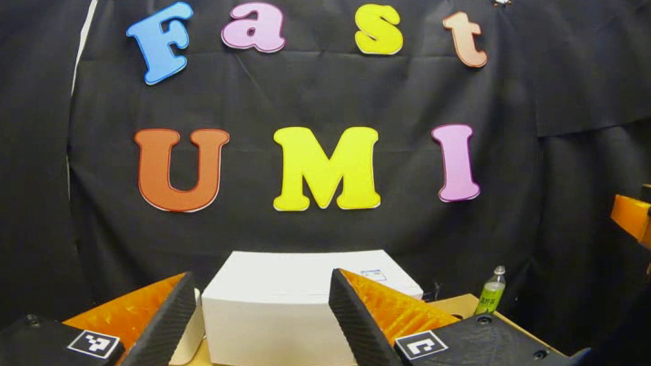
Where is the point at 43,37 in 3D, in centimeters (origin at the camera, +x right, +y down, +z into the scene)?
(-86.4, -50.1, 46.3)

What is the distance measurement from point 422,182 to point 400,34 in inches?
23.27

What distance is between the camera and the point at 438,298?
36.94 inches

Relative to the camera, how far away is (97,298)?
0.752 meters

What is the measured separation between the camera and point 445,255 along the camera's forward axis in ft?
3.058

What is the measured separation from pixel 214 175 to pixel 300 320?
0.570 metres

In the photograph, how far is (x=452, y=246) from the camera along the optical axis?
93.0 centimetres

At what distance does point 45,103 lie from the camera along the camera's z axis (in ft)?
1.795

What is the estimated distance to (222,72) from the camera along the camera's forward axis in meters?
0.814

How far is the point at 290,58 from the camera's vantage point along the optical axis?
84.9cm

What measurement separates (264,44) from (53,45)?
746 mm

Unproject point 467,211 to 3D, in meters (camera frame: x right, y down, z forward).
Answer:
(0.499, 0.122, 0.930)

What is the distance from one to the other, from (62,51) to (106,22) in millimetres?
236

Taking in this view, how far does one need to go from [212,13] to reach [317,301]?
1.012m

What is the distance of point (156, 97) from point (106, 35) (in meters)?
0.379

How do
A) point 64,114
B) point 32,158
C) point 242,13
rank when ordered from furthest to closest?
point 242,13 → point 64,114 → point 32,158

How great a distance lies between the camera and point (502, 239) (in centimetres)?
94.5

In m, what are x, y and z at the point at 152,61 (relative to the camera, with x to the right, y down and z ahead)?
(-0.564, -0.457, 0.761)

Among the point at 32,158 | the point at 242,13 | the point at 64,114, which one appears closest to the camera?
the point at 32,158

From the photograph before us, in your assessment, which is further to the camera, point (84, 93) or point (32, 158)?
point (84, 93)

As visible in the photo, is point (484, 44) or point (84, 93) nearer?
point (84, 93)

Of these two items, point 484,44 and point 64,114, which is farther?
point 484,44

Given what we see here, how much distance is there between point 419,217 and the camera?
2.935 ft
